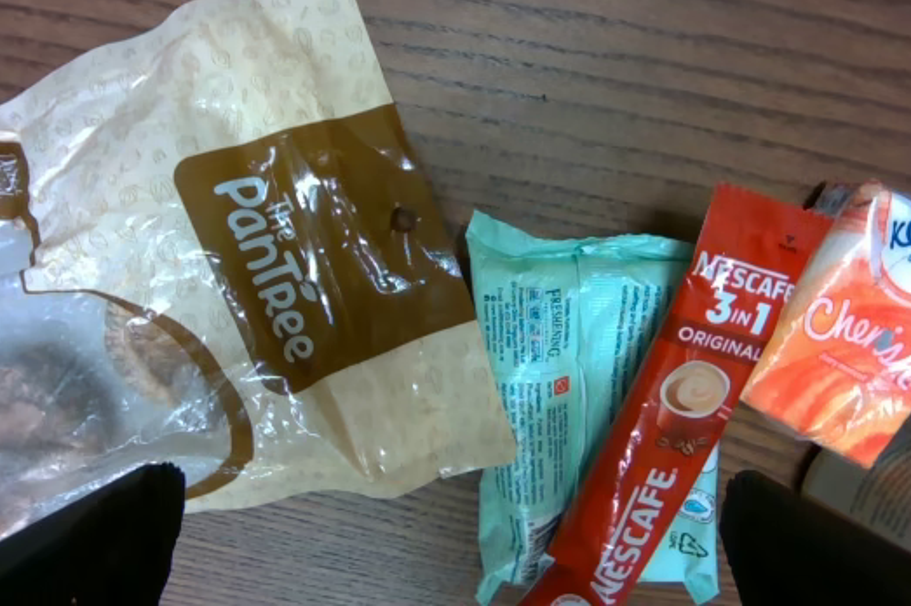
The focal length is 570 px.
Q1. sideways offset the orange Kleenex pack seen at (878,338) vs gripper
No need to be exact.
A1. right 12 centimetres

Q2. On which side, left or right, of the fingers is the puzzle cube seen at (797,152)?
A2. This image doesn't seem to have a puzzle cube in it.

